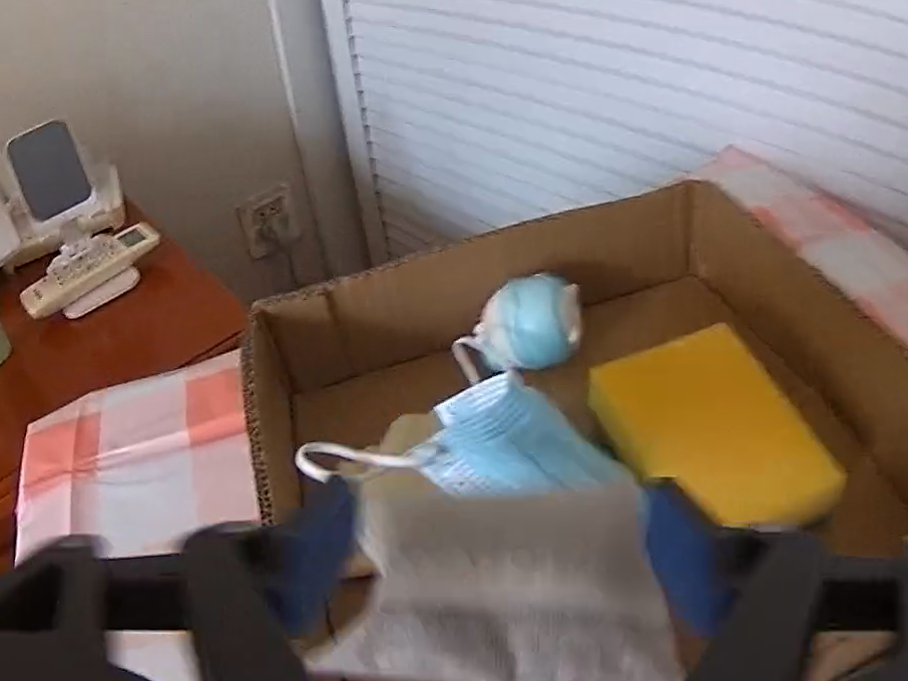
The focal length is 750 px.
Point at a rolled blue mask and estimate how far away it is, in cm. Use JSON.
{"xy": [533, 323], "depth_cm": 34.3}
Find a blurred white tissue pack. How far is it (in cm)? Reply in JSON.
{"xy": [508, 594], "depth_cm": 11.8}
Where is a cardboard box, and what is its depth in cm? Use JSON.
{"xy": [889, 363], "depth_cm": 27.4}
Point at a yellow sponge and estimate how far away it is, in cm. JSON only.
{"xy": [719, 423], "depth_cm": 28.2}
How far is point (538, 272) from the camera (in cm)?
38.3
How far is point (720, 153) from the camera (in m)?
0.57
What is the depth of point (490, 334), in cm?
35.6
